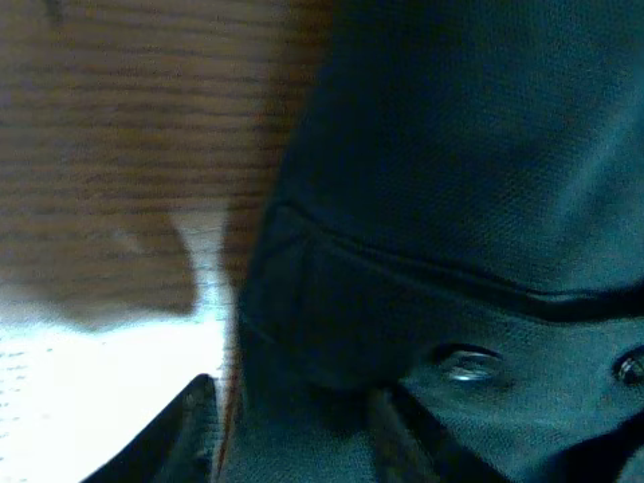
pixel (14, 336) observed depth = 9 cm
distance from camera to pixel (54, 148) = 9 cm
pixel (595, 395) camera range = 11 cm
pixel (476, 232) distance from viewpoint = 9 cm
depth at pixel (495, 291) = 10 cm
depth reading for pixel (220, 219) = 10 cm
